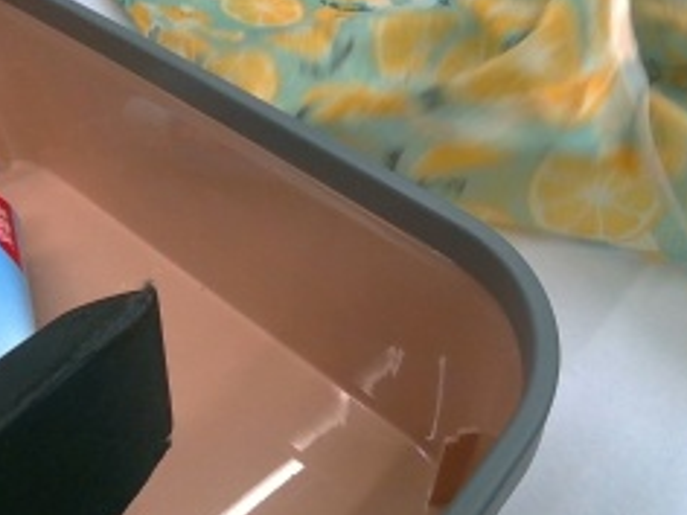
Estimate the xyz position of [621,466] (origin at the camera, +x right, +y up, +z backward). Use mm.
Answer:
(87, -66, -187)

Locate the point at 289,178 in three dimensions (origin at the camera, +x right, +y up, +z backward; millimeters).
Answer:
(-14, 21, -174)

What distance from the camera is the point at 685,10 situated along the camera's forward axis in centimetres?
28.2

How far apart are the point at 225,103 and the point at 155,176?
0.194ft

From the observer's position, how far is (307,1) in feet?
1.25

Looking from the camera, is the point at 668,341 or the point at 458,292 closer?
the point at 458,292

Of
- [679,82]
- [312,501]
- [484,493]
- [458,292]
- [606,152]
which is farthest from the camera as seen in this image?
[679,82]

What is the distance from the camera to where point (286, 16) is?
1.215 ft

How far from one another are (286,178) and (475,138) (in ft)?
0.35

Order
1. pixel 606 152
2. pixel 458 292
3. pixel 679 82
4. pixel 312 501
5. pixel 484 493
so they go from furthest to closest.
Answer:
pixel 679 82
pixel 606 152
pixel 312 501
pixel 458 292
pixel 484 493

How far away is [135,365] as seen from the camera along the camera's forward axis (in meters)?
0.08

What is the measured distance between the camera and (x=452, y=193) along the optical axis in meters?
0.27

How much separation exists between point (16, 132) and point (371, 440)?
0.641 feet

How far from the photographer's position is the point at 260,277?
0.694ft

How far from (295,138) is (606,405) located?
133 millimetres

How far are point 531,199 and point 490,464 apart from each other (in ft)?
0.56

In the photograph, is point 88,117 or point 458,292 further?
point 88,117

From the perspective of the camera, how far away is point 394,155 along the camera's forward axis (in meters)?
0.27

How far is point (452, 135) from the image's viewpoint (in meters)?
0.26

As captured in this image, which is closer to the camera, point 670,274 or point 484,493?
point 484,493

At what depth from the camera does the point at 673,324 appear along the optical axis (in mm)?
222

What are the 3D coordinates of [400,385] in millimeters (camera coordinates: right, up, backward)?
(17, -38, -187)

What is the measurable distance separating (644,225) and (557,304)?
0.164 feet
